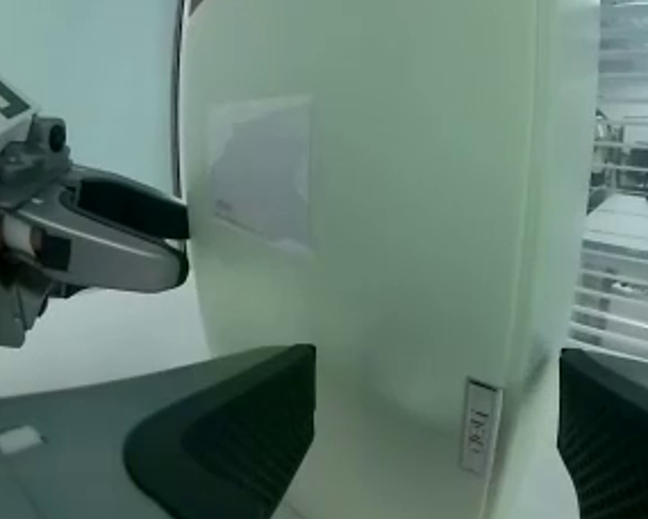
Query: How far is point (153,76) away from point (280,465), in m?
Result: 1.658 m
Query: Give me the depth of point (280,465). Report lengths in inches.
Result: 3.4 in
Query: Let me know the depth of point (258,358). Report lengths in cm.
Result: 8.7 cm
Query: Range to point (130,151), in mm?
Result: 1416 mm
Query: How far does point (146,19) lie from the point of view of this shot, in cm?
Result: 123.4 cm
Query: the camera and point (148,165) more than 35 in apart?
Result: Yes
